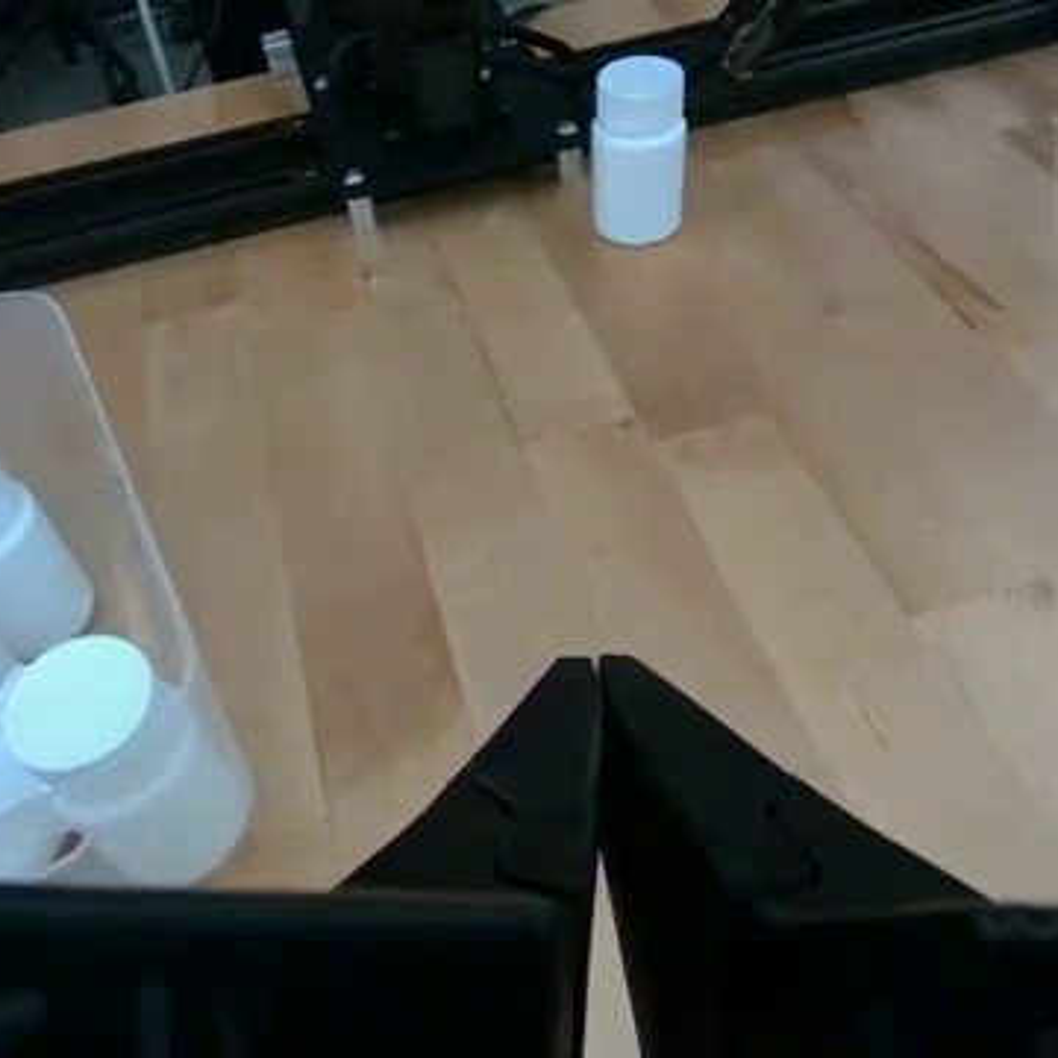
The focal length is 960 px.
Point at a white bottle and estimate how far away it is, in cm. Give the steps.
Pixel: (636, 142)
Edges: (639, 57), (639, 245)
Apparent span = 245 - 57 = 188 px
Actual span ≈ 7.6 cm
Depth = focal length * actual span / apparent span = 960 * 7.6 / 188 = 38.8 cm
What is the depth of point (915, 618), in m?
0.295
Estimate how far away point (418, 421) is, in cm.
37.5
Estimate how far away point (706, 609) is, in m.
0.306
